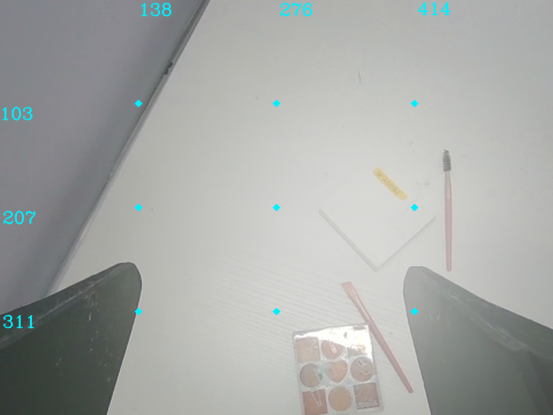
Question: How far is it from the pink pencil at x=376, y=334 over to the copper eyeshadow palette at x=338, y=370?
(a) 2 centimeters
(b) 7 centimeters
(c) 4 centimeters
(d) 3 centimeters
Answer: c

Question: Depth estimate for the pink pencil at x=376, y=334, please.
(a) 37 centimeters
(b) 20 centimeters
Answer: a

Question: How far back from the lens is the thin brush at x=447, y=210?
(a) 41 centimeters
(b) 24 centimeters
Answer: a

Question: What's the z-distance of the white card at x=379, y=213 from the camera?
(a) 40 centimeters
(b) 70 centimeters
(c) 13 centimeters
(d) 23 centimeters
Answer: a

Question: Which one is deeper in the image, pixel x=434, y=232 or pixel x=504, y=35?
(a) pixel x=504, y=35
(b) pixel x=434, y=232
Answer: a

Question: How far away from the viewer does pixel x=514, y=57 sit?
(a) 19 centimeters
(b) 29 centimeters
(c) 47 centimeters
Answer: c

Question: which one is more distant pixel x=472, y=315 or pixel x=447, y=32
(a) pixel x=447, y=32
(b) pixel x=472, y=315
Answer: a

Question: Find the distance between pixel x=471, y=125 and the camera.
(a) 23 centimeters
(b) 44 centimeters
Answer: b

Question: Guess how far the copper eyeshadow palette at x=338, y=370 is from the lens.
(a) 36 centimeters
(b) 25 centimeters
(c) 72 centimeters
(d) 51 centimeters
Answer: a

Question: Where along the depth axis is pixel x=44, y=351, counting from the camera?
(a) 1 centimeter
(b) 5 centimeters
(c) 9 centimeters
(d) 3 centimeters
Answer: c

